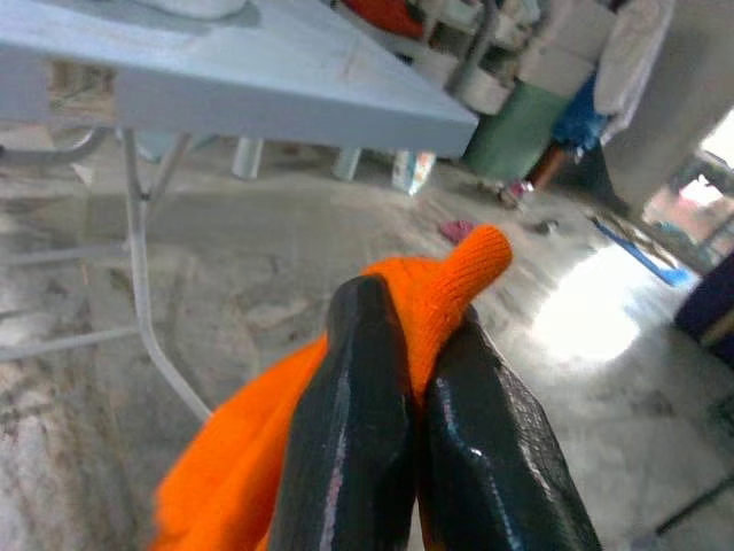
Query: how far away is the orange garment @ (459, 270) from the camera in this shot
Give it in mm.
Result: About 71 millimetres
